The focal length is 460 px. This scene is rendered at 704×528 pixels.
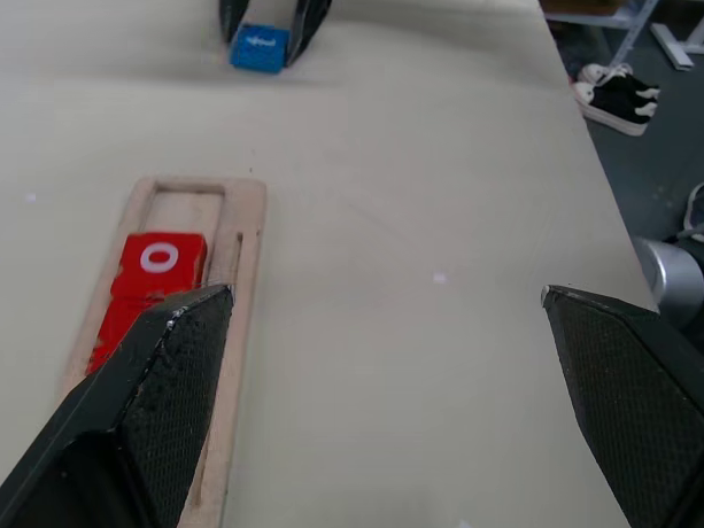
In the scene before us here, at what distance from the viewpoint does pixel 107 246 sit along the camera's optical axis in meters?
0.183

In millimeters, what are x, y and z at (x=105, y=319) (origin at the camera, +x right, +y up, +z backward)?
(-88, -20, -159)

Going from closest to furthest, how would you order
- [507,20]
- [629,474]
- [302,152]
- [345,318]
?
1. [629,474]
2. [345,318]
3. [302,152]
4. [507,20]

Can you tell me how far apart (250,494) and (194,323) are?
0.261 ft

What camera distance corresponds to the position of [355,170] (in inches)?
8.40

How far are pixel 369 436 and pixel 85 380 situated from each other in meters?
0.101

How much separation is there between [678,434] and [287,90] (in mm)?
229

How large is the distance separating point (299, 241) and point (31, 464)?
13.9 cm

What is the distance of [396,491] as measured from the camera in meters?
0.137

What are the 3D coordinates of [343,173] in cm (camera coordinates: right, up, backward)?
(-0.4, 4.2, -21.1)

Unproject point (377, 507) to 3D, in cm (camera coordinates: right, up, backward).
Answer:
(0.8, -7.3, -13.4)

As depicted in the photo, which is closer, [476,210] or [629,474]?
[629,474]

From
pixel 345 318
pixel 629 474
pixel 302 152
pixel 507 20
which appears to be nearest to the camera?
pixel 629 474

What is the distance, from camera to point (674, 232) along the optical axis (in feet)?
3.619

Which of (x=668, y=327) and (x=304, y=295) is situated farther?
(x=304, y=295)

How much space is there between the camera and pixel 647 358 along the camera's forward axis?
68 mm

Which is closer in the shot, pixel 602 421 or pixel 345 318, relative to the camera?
pixel 602 421

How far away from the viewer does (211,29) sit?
274 millimetres

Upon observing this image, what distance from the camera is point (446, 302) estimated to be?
0.178m

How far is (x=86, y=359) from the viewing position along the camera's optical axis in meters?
0.153

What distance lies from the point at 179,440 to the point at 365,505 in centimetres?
8.3

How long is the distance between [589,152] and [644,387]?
0.205 m

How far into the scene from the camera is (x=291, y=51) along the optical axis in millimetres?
255
